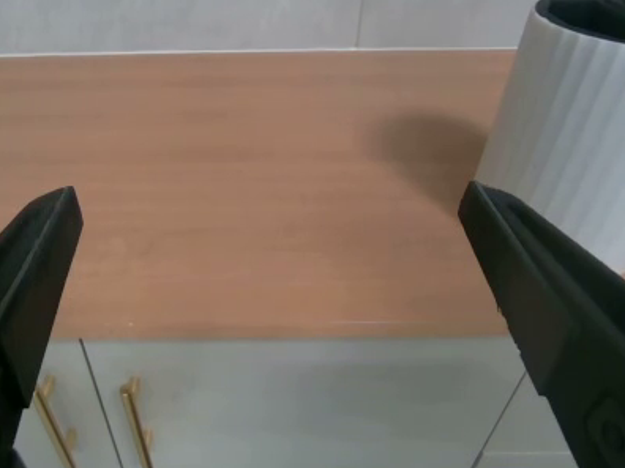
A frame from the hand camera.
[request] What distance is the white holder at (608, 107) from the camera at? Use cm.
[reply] 37.7 cm
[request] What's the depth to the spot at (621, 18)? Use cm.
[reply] 40.7 cm
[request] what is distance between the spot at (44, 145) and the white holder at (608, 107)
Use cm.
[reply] 55.1 cm
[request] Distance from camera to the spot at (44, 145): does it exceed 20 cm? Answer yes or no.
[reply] yes
